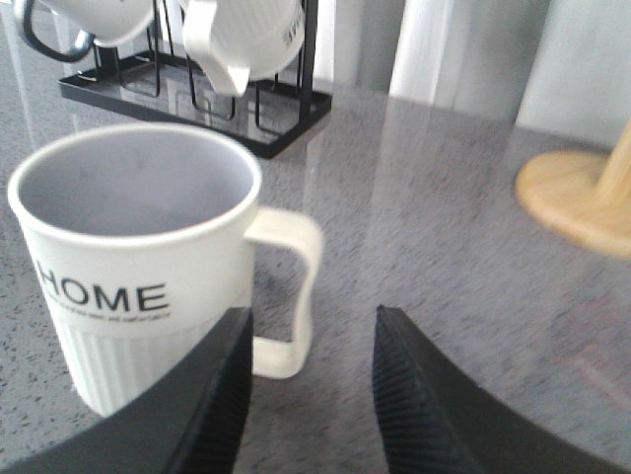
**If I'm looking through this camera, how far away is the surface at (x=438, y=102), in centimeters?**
52.5 cm

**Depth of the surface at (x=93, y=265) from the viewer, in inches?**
5.7 in

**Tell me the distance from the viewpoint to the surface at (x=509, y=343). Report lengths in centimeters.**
25.4 cm

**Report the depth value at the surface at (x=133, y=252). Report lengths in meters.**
0.143 m

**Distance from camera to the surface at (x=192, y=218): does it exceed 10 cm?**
yes

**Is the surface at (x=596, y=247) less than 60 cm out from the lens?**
yes

